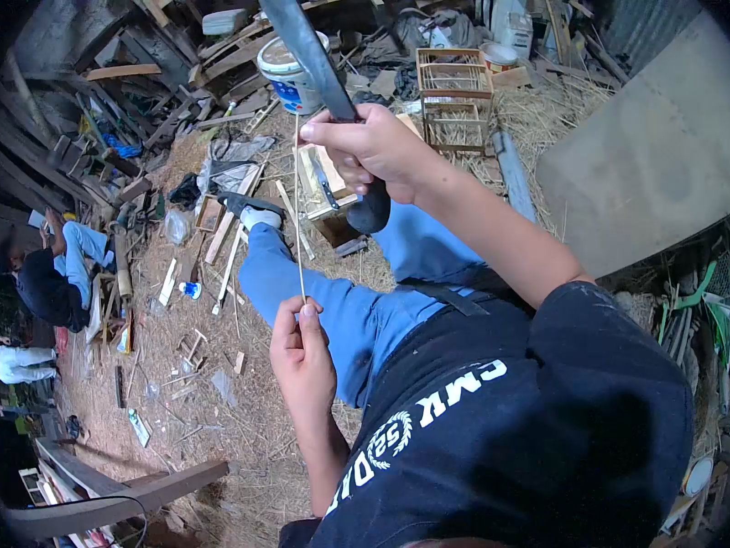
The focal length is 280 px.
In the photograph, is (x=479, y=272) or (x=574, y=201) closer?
(x=479, y=272)

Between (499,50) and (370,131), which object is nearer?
(370,131)

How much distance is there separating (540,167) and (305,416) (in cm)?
104.6

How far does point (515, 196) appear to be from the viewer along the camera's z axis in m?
0.819

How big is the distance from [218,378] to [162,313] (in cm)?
48.2

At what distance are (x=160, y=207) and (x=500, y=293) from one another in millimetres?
1457

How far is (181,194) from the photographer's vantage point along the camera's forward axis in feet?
3.537

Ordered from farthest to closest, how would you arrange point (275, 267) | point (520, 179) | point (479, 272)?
point (520, 179)
point (275, 267)
point (479, 272)

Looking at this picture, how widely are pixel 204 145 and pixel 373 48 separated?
1.024 meters

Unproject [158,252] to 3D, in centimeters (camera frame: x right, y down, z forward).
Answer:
(-106.3, -11.5, 115.4)

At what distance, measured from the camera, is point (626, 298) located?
730mm

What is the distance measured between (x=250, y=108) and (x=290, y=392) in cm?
148.7

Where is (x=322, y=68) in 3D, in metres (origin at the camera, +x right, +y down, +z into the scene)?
(-0.041, -0.191, 0.207)

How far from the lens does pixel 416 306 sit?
428 mm

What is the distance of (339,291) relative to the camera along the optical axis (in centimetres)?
54.9

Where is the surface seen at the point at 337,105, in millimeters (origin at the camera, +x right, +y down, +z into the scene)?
(-27, -159, 231)

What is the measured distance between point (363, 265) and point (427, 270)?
46.9 centimetres

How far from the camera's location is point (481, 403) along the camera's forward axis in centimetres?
17.0

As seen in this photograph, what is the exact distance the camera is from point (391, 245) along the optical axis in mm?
539

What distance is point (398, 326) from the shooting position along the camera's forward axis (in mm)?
430

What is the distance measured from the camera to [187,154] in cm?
119.2

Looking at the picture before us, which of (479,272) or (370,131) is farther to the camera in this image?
(479,272)

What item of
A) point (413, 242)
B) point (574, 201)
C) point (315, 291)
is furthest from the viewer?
point (574, 201)
